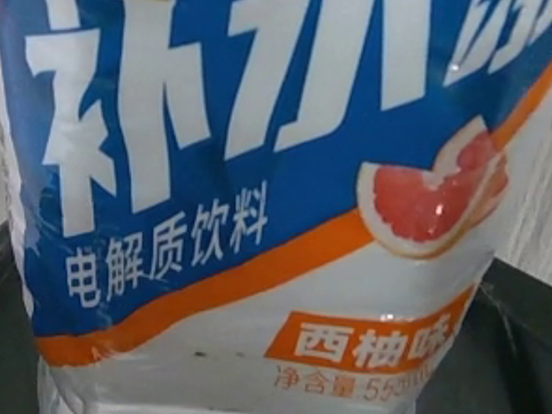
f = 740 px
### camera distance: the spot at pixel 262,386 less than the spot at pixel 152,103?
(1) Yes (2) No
2

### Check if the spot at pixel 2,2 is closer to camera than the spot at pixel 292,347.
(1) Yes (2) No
1

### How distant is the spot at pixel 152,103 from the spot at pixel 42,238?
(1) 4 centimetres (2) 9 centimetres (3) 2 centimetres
3

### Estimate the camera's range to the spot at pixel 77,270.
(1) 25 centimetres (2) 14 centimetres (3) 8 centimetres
3

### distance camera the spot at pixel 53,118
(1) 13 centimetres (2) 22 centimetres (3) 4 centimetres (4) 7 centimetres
4

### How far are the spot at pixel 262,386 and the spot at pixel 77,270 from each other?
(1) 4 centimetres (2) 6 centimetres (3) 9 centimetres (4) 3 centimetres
4

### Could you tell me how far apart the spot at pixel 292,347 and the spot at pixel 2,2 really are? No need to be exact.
5 centimetres

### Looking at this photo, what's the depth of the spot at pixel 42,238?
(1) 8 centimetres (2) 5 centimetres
1

